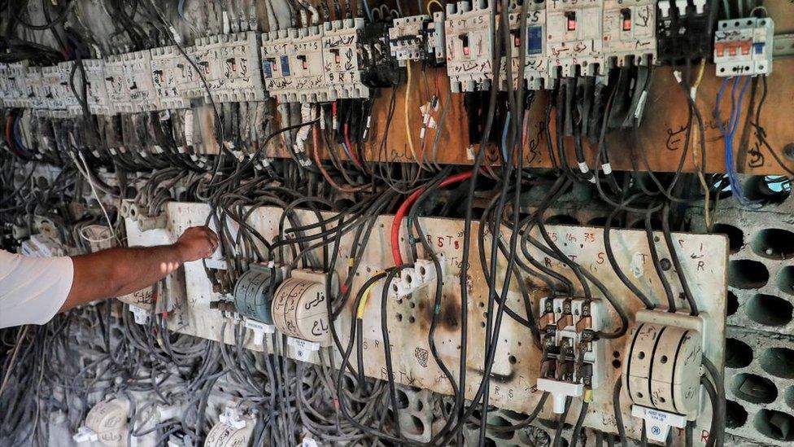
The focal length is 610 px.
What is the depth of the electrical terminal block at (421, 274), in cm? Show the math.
Opposite edges: (389, 292), (445, 258)
Physical size ≈ 12.7 cm
Size in pixels = sqrt((445 - 389)^2 + (292 - 258)^2) = 66 px
Distance from the camera = focal length * physical size / size in pixels = 610 * 12.7 / 66 = 117.4 cm
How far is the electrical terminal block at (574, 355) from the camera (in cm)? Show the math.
Opposite edges: (562, 296), (559, 414)
Physical size ≈ 20.1 cm
Size in pixels = sqrt((562 - 559)^2 + (414 - 296)^2) = 118 px
Distance from the camera = focal length * physical size / size in pixels = 610 * 20.1 / 118 = 103.9 cm
